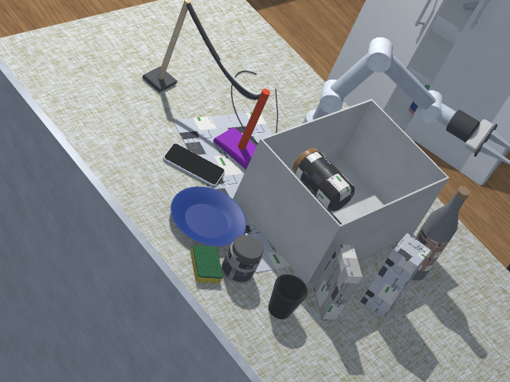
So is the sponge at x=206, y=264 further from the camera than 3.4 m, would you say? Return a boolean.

false

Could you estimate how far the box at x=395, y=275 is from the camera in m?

approx. 2.70 m

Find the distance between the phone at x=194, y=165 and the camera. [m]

approx. 2.92 m

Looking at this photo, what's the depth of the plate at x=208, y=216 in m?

approx. 2.82 m

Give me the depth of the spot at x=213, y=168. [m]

approx. 2.94 m

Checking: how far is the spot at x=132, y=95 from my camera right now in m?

approx. 3.05 m

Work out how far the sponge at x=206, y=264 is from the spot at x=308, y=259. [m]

approx. 0.25 m

